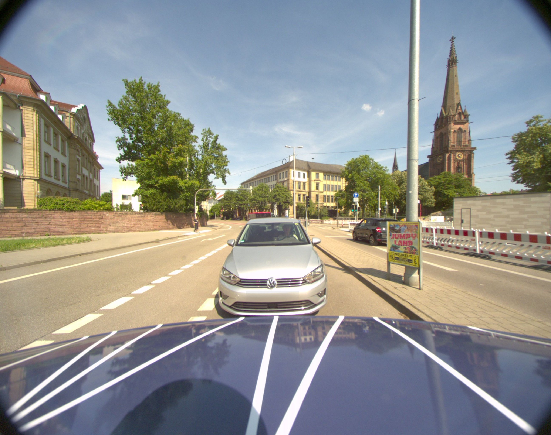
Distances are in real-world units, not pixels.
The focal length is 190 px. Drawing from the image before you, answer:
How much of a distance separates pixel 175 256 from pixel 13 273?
485 centimetres

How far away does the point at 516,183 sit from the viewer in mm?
37012

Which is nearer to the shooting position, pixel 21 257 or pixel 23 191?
pixel 21 257

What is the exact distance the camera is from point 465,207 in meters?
12.4

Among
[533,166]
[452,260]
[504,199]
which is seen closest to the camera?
[452,260]

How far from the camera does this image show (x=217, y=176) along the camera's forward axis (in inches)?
1087

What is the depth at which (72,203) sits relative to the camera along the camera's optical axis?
56.6 feet

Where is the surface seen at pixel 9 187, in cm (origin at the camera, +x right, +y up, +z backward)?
(-3023, 359, -2193)

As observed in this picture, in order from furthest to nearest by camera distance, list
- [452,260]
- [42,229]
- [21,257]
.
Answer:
[42,229]
[21,257]
[452,260]

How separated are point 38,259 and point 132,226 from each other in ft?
46.7

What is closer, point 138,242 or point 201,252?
point 201,252

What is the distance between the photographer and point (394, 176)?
59.4 meters

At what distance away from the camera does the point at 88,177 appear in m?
40.9

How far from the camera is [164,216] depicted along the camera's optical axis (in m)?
24.6

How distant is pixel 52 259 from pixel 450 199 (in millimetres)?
92614

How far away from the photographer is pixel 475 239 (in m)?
7.98

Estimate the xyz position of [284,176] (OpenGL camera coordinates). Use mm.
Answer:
(2934, 16107, -71571)

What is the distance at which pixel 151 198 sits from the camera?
23.5m

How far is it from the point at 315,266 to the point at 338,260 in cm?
415

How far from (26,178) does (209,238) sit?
2501 cm

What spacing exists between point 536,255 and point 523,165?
48373mm

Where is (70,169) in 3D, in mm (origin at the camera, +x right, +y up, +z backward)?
(-34640, 8487, -32543)
